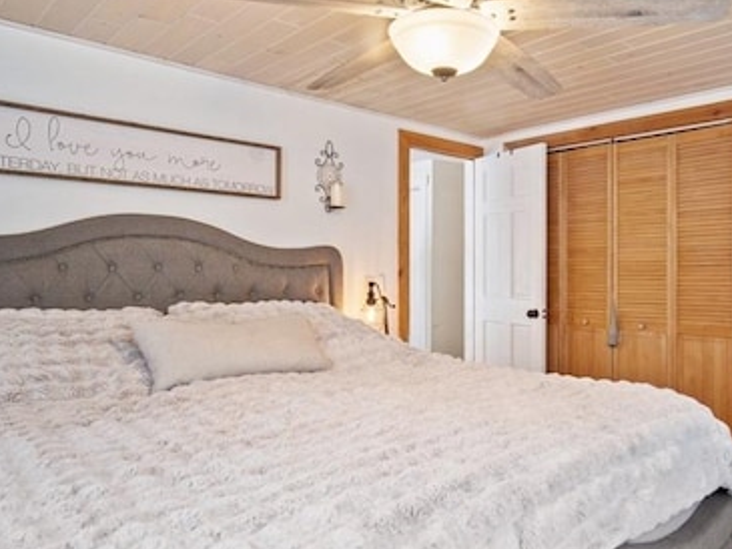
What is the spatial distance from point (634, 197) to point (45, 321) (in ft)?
10.6

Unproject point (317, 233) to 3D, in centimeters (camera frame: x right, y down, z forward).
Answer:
(-26, -25, 365)

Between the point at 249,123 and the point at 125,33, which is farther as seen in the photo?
the point at 249,123

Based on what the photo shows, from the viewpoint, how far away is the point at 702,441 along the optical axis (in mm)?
1658

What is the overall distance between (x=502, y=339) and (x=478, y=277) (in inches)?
20.6

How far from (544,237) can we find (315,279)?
1.59 metres

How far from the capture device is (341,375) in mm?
2416

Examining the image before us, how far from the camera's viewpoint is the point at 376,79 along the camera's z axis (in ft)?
10.6

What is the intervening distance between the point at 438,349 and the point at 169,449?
4240 millimetres

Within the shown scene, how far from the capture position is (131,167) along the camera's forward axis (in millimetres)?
3026

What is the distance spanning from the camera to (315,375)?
2.43m

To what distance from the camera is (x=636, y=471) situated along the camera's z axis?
1408 mm

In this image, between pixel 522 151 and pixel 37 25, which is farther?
pixel 522 151

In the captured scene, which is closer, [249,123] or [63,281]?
[63,281]

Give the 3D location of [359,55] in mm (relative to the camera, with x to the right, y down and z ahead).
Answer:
(-7, -768, 2113)

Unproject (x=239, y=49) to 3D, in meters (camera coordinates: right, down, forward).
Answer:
(-0.56, -1.04, 2.89)

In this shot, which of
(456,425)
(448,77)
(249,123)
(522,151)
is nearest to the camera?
(456,425)

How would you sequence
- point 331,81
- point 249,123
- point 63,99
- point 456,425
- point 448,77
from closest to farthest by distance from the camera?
point 456,425 < point 448,77 < point 331,81 < point 63,99 < point 249,123

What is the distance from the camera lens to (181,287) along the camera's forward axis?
307cm

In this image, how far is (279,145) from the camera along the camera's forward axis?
352 centimetres

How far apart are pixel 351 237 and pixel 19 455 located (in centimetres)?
252

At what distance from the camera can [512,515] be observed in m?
1.11

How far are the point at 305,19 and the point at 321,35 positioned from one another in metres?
0.17
